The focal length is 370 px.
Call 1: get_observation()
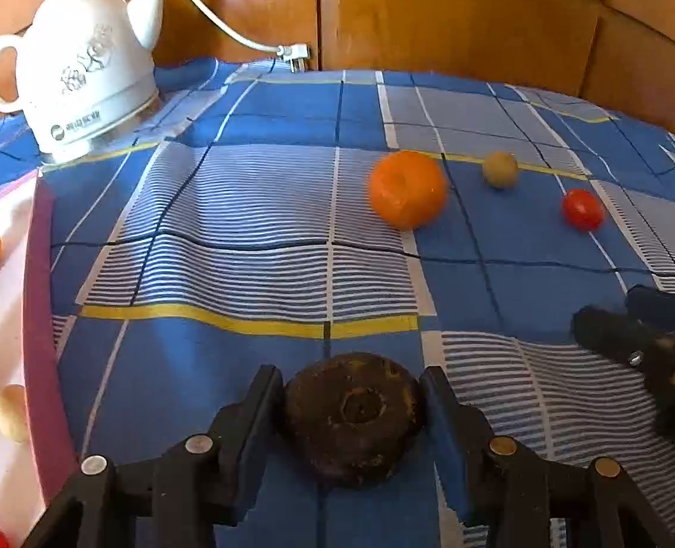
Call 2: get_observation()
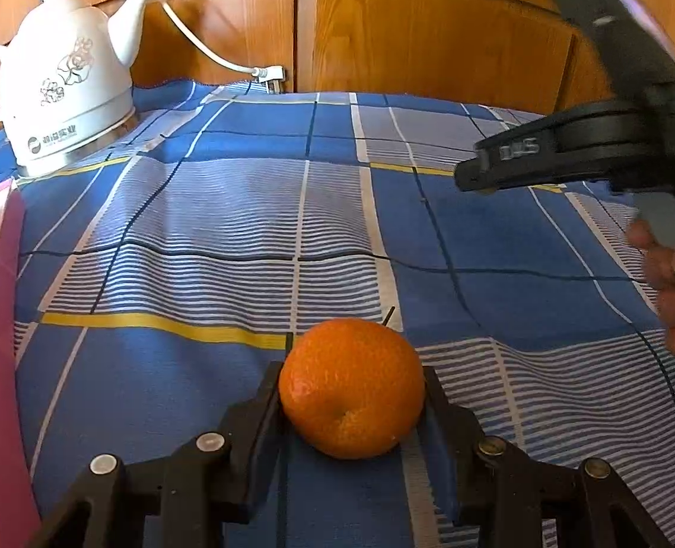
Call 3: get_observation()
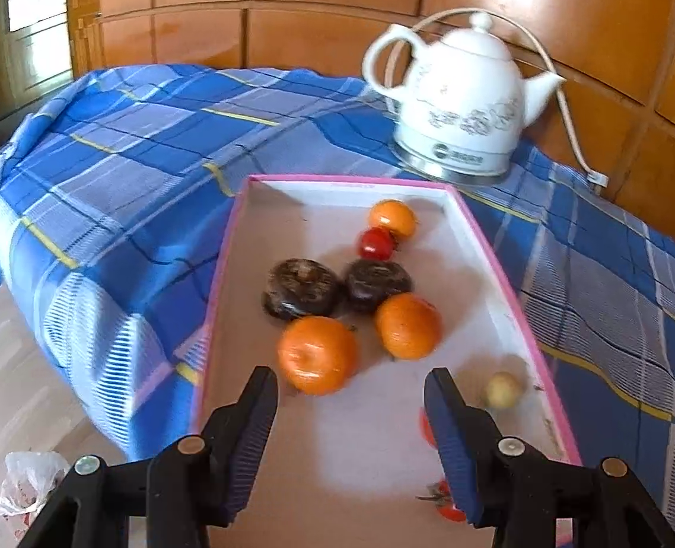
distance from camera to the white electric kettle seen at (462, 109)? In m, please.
Around 0.336 metres.
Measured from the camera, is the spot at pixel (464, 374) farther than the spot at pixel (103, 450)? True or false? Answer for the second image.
true
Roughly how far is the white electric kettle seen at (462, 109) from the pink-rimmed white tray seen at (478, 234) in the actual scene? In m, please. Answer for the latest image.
The distance is about 0.156 metres.
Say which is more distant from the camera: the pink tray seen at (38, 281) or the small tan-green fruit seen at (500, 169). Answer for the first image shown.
The small tan-green fruit is deeper.
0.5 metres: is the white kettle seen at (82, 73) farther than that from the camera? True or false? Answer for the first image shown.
false
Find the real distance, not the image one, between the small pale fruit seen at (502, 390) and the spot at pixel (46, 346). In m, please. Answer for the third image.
Best guess: 0.361 metres.
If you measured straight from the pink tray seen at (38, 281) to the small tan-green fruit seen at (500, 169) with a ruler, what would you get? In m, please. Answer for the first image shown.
Around 0.281 metres.
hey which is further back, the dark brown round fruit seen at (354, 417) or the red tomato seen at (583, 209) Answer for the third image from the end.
The red tomato, by depth.
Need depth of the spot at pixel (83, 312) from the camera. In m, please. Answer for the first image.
I'd say 0.149 metres.
